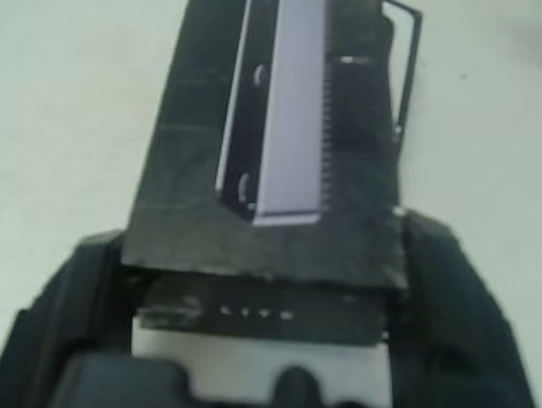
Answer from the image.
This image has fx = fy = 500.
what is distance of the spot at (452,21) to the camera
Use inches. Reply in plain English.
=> Along the camera's viewing axis, the spot at (452,21) is 11 inches out.
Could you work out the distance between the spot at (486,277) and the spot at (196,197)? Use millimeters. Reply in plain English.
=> The real-world distance between the spot at (486,277) and the spot at (196,197) is approximately 119 millimeters.
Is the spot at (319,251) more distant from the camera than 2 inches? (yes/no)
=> Yes.
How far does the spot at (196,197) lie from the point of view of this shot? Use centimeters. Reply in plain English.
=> The distance between the lens and the spot at (196,197) is 10 centimeters.
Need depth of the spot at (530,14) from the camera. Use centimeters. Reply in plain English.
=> The distance from the camera to the spot at (530,14) is 31 centimeters.
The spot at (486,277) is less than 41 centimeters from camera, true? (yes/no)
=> Yes.
